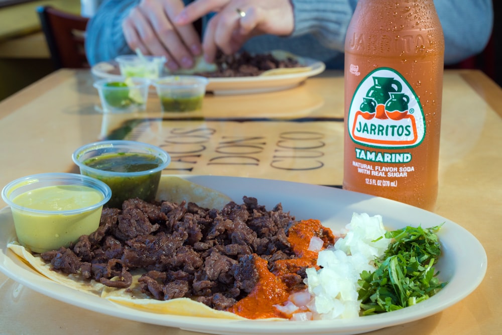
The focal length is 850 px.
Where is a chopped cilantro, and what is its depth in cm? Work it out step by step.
Pixel: (402, 271)
Opposite edges: (367, 314), (441, 224)
Span in the image = √((441 - 367)² + (314 - 224)²) = 117 px
Real span ≈ 6.3 cm
Depth = focal length × real span / span in the image = 850 × 6.3 / 117 = 45.8 cm
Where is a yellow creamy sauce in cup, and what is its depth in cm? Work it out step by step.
Pixel: (52, 220)
Opposite edges: (15, 227), (102, 199)
Span in the image = √((102 - 15)² + (227 - 199)²) = 91 px
Real span ≈ 5.6 cm
Depth = focal length × real span / span in the image = 850 × 5.6 / 91 = 52.3 cm
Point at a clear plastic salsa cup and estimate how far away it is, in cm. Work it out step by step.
Pixel: (124, 168)
Opposite edges: (72, 156), (160, 176)
Span in the image = √((160 - 72)² + (176 - 156)²) = 90 px
Real span ≈ 6.4 cm
Depth = focal length × real span / span in the image = 850 × 6.4 / 90 = 60.4 cm
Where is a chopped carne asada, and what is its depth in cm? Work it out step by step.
Pixel: (183, 248)
Opposite edges: (40, 254), (289, 246)
Span in the image = √((289 - 40)² + (254 - 246)²) = 249 px
Real span ≈ 14.9 cm
Depth = focal length × real span / span in the image = 850 × 14.9 / 249 = 50.9 cm
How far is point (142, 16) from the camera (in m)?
1.066
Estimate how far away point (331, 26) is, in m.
0.993
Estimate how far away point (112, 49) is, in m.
1.123
